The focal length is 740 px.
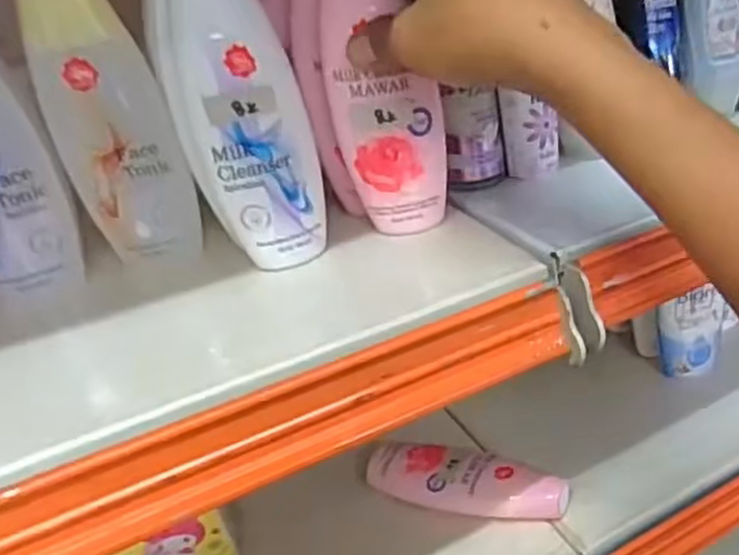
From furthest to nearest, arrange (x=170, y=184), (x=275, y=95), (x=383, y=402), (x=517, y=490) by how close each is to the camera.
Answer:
(x=517, y=490) → (x=170, y=184) → (x=275, y=95) → (x=383, y=402)

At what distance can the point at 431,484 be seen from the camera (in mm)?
472

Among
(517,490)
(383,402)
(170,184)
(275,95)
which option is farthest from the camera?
(517,490)

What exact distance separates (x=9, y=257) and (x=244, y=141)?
123mm

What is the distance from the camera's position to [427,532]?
50.5 centimetres

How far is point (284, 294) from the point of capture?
1.340 feet

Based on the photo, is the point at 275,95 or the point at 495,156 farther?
the point at 495,156

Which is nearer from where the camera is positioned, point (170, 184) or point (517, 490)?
point (170, 184)

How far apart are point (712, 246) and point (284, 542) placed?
0.38m

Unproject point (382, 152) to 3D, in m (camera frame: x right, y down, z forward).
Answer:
(0.010, -0.059, 0.370)

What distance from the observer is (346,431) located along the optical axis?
0.30m

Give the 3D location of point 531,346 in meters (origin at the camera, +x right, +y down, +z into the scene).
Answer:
(0.074, 0.032, 0.327)

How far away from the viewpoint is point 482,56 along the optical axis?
270 millimetres

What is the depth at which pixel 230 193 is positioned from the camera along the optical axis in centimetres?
36.1

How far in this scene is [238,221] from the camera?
0.37 m

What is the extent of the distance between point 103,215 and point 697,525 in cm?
38.5

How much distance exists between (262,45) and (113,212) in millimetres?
112

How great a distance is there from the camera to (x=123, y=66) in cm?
37.3

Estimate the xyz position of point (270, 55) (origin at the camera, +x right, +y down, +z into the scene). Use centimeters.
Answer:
(-3.8, -9.4, 34.8)

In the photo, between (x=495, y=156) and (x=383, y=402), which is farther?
(x=495, y=156)

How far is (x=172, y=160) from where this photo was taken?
0.39m

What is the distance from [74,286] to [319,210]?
12.3cm

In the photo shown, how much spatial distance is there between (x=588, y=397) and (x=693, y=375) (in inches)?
3.51
